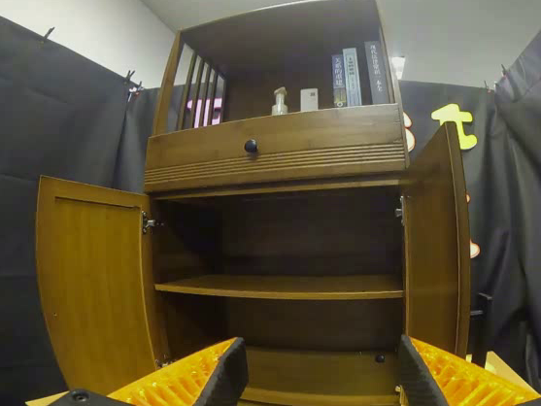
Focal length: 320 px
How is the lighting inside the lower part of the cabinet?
Dim and shadowy

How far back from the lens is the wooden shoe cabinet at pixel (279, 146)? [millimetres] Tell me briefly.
Close to 591 millimeters.

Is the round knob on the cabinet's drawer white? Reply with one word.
Black

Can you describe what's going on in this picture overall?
A tall brown wooden cabinet stands with both lower doors swung open, showing empty shelves inside. Above a drawer, an open section holds a few books, a pump bottle and a small white object. Dark curtains hang on both sides, and two orange gripper fingers poke in from the bottom.

